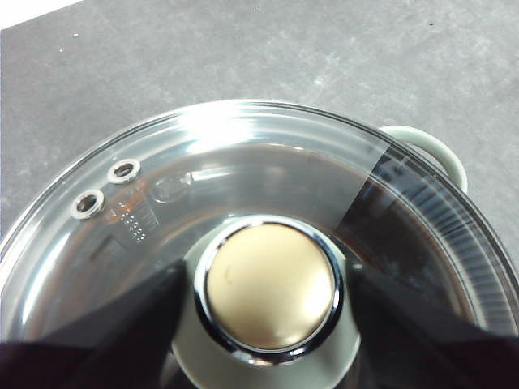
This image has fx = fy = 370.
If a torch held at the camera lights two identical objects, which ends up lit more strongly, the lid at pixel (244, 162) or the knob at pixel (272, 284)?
The knob.

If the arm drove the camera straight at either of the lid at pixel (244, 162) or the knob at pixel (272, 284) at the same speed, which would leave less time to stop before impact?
The knob.

